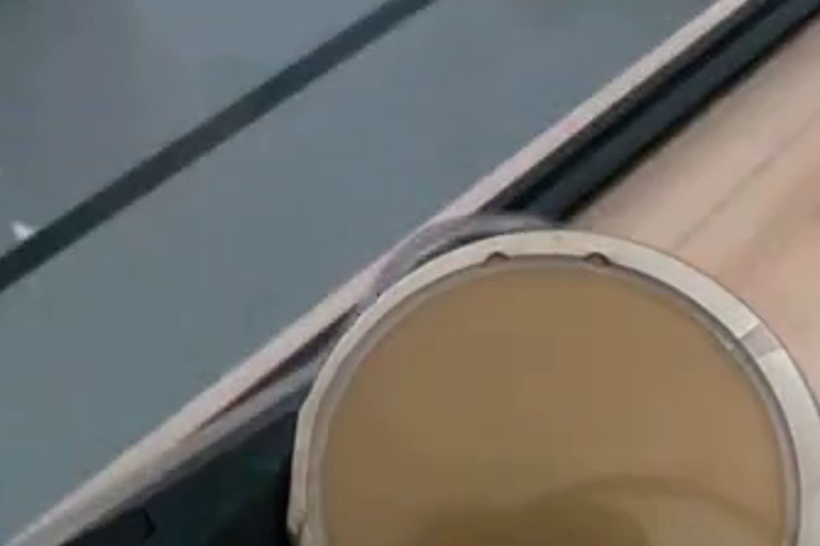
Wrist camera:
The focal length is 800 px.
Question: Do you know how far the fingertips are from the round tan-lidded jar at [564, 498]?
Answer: Estimated at 0.020 m.

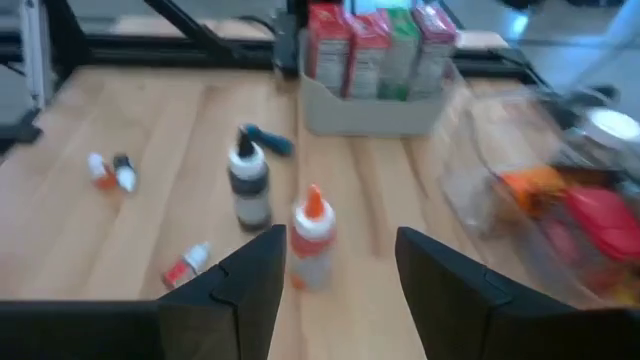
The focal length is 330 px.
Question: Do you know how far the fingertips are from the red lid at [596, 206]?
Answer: Estimated at 0.268 m.

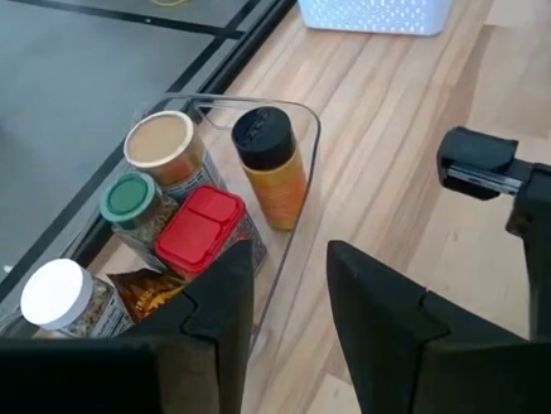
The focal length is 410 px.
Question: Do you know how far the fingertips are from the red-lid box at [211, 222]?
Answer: Estimated at 0.192 m.

